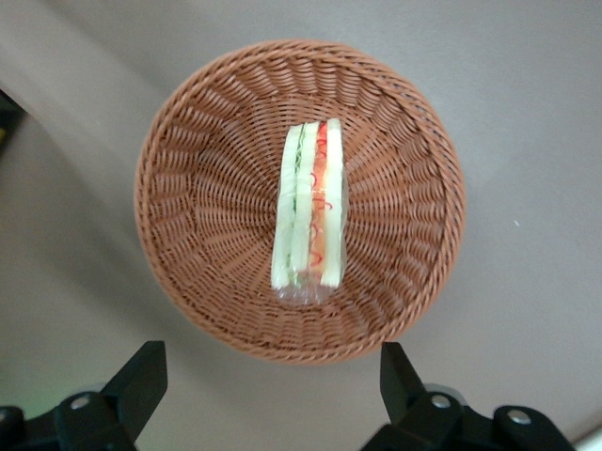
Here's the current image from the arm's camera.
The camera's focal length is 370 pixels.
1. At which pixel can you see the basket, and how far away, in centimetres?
x=198, y=225, 38.1 cm
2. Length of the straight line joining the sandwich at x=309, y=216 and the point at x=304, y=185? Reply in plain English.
The distance separating the sandwich at x=309, y=216 and the point at x=304, y=185 is roughly 2.8 cm.
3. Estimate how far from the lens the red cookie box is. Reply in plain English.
I can't tell, because I don't see any red cookie box.
